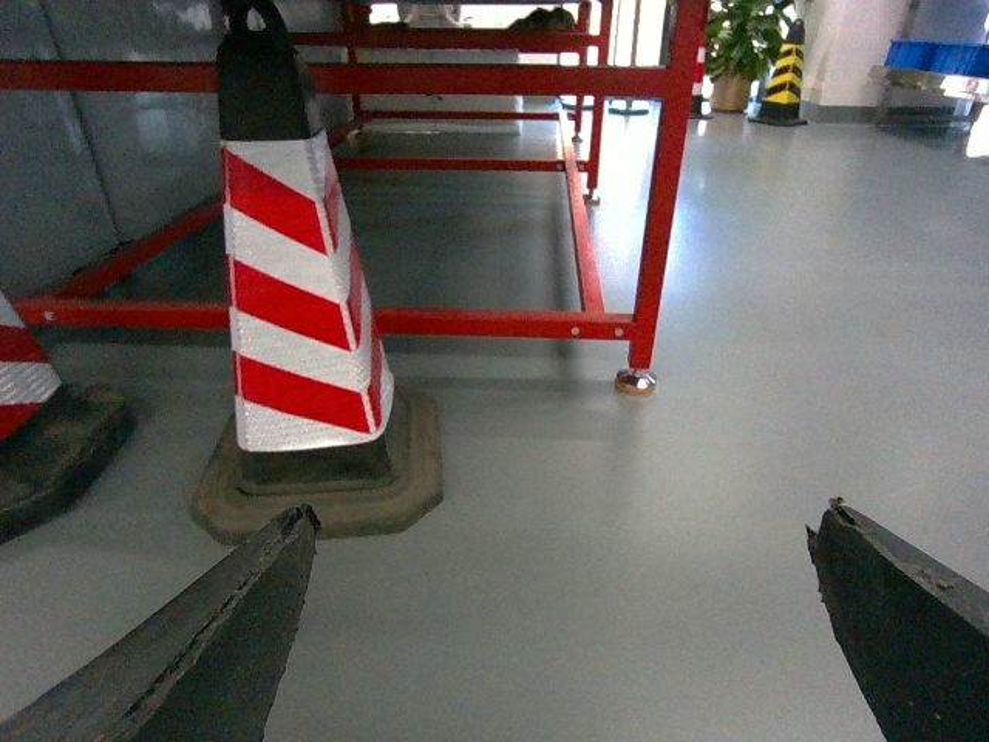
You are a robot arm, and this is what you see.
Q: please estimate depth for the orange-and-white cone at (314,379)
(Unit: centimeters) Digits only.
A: 82.5
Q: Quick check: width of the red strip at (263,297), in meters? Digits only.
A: 0.055
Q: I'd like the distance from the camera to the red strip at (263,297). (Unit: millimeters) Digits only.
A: 773
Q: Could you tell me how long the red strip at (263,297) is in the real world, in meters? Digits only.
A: 0.144
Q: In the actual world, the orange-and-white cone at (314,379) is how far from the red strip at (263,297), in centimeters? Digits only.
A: 12.4
